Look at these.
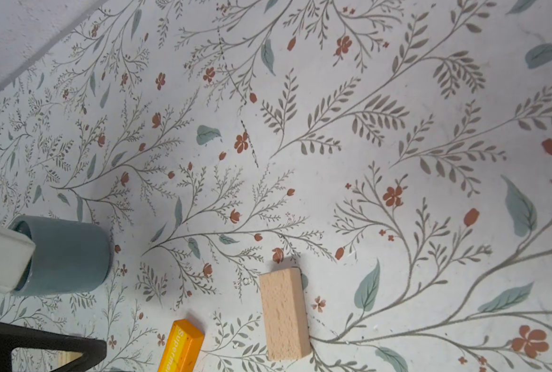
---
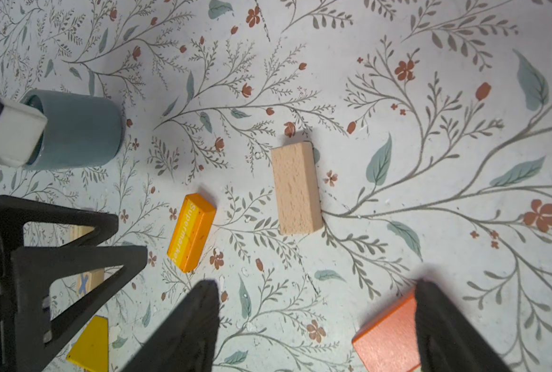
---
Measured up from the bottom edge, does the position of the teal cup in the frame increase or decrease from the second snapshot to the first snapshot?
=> decrease
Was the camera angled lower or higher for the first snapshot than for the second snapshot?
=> higher
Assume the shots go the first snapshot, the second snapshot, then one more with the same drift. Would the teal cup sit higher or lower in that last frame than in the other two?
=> higher
